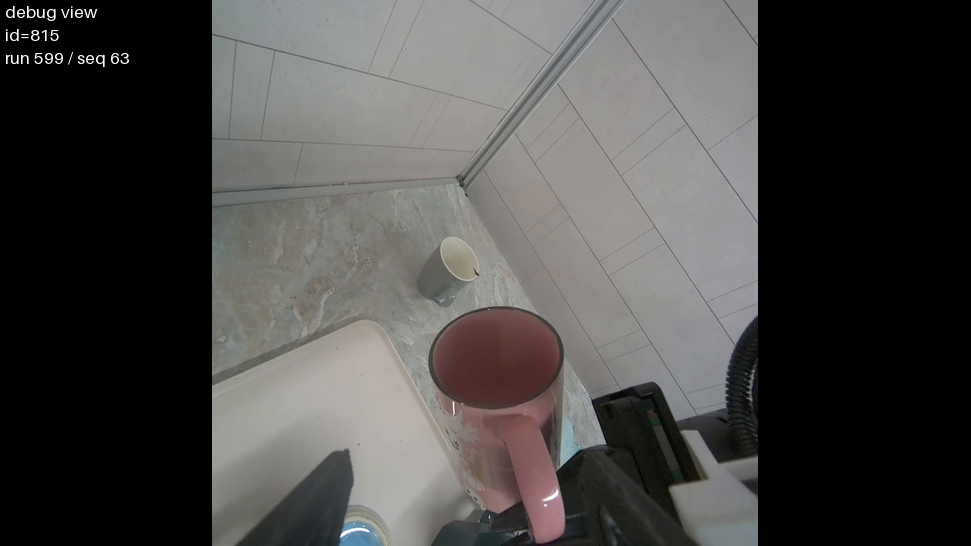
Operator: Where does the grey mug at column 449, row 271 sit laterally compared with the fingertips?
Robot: left by 0.9 in
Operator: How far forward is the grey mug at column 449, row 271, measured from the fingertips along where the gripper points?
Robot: 15.3 in
